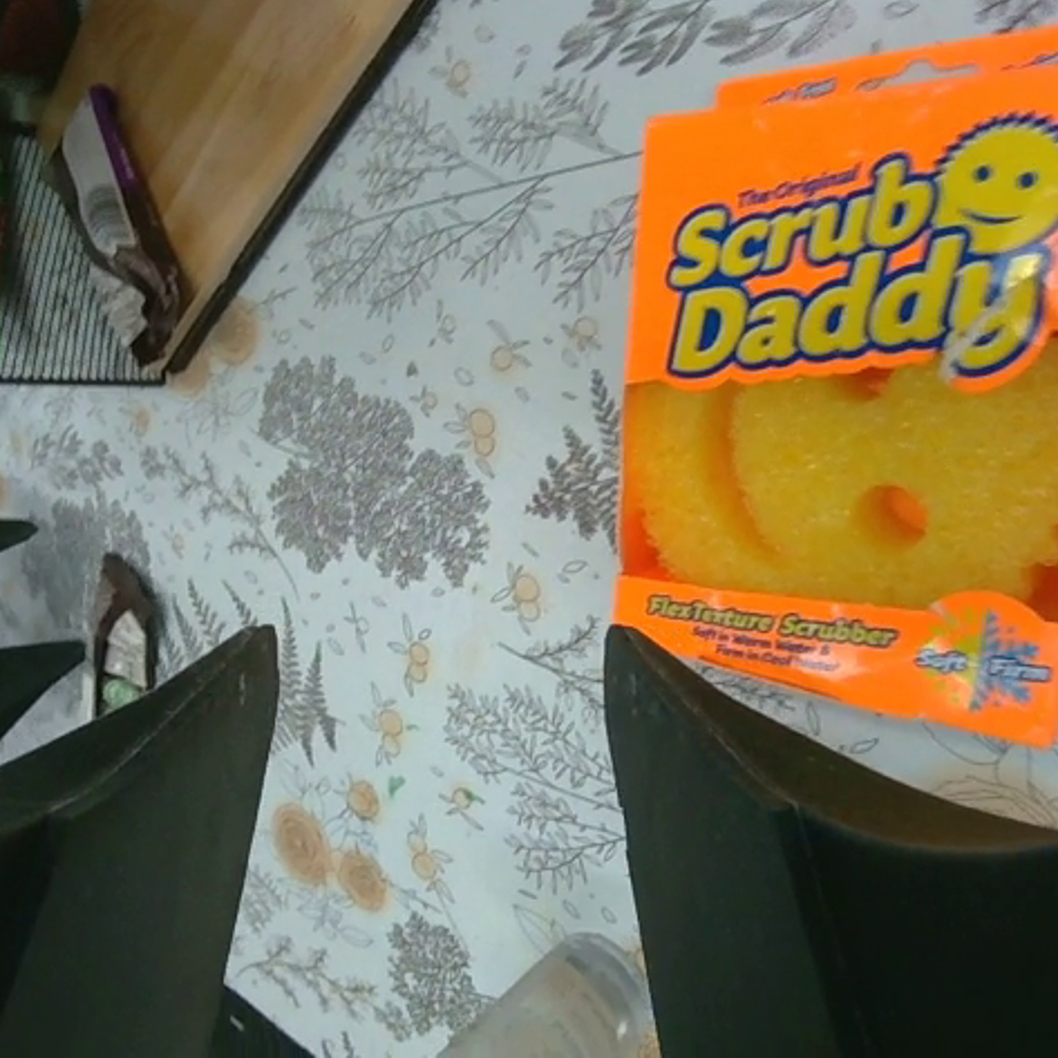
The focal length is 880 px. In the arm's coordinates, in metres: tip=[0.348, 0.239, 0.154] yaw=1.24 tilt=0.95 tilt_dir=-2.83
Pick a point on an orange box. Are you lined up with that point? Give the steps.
Orange box: pixel (895, 247)
Going straight down, the gripper lands at: (693, 558)
Offset right in the image ≈ 0.043 m
Offset up in the image ≈ 0.072 m
Image right, in the arm's axes = (cos(yaw), sin(yaw)) = (cos(1.24), sin(1.24)) = (0.325, 0.946)
Image up, in the arm's axes = (-sin(yaw), cos(yaw)) = (-0.946, 0.325)
Move = offset right × image right + offset up × image up = 0.043 × (0.325, 0.946) + 0.072 × (-0.946, 0.325) = (-0.054, 0.064) m
New position = tip + move = (0.348, 0.239) + (-0.054, 0.064) = (0.294, 0.303) m
Distance to move = √((-0.054)² + 0.064²) = 0.084 m
Lined up (within 0.02 m)? 0.084 ≥ 0.02, so no
